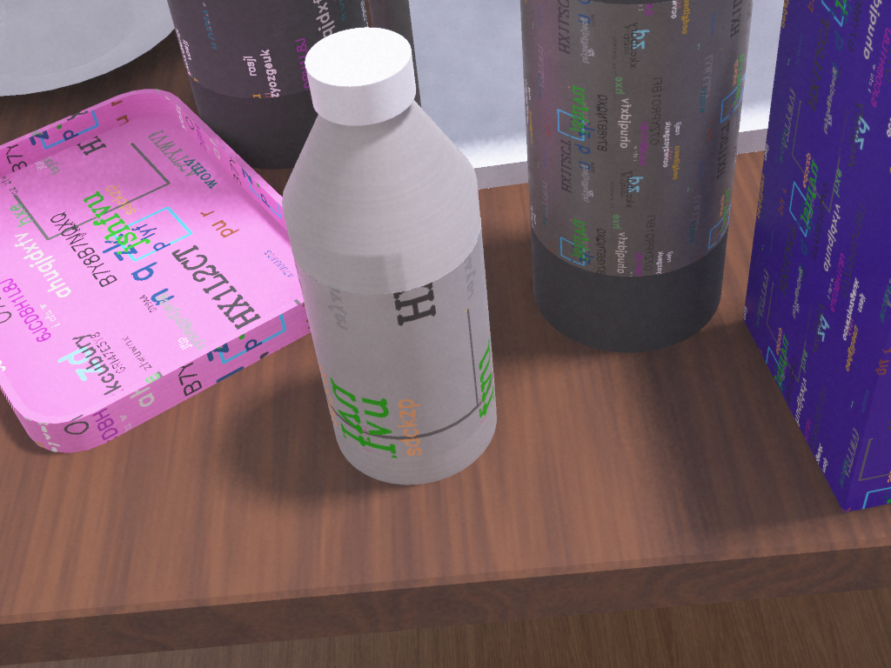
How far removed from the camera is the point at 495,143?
1.775ft

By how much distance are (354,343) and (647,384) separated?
0.421 ft

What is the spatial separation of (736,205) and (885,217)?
19.0cm

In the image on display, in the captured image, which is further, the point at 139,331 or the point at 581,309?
the point at 139,331

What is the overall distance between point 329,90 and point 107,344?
20.2 cm

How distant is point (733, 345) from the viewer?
0.457 meters

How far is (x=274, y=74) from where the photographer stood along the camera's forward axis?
52.5 cm

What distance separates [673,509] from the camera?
40.6cm

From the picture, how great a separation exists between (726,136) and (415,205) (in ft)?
0.404

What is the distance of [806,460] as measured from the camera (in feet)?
1.364

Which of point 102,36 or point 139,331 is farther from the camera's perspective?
point 102,36

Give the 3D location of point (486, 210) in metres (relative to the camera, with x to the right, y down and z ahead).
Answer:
(0.018, -0.055, 0.527)

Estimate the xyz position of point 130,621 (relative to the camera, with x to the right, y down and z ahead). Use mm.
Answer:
(-106, 97, 401)

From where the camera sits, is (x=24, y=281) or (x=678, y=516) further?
(x=24, y=281)

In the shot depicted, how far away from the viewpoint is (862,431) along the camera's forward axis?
0.369 metres

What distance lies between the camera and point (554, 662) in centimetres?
120.2

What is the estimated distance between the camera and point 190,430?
45.0cm

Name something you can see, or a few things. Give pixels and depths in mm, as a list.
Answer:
- tray [134,269]: 515 mm
